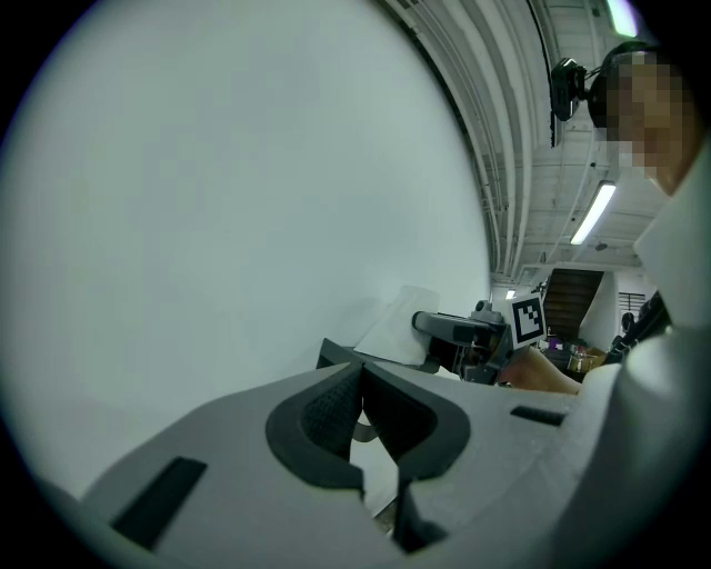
Q1. Find the depth of the spot at pixel (x=341, y=177).
Options: 7.9in | 15.4in | 11.0in | 21.6in
A1. 7.9in

Q2. Now find how far the spot at pixel (x=341, y=177) is from the spot at pixel (x=277, y=369).
Options: 6.5in | 9.5in
A2. 9.5in

Q3. Which sits in front relative to the camera, the spot at pixel (x=281, y=205) or the spot at pixel (x=488, y=246)?
Options: the spot at pixel (x=281, y=205) | the spot at pixel (x=488, y=246)
A3. the spot at pixel (x=281, y=205)

Q4. Can you tell if the spot at pixel (x=277, y=369) is more than 9.9in away from the camera?
Options: Yes | No
A4. No

Q5. Say whether the spot at pixel (x=236, y=272) sits closer to the lens than the spot at pixel (x=507, y=212) does.
Options: No | Yes
A5. Yes

Q6. If I'm looking through this camera, how far away is the spot at pixel (x=488, y=280)?
Options: 70.3in | 50.0in | 98.8in | 138.8in
A6. 98.8in

